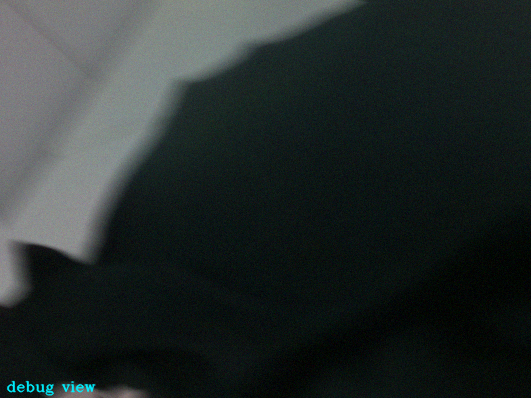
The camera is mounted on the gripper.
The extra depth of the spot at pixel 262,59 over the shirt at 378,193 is 24.0 cm.
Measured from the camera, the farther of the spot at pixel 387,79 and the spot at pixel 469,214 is the spot at pixel 387,79.
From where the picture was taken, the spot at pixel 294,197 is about 42.3 cm away.
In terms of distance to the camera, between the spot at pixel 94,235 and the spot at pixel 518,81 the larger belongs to the spot at pixel 94,235.
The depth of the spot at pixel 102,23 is 107.5 cm.
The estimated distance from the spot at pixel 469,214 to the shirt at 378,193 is 6.7 cm.
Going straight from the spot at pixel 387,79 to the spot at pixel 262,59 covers 20.1 cm.
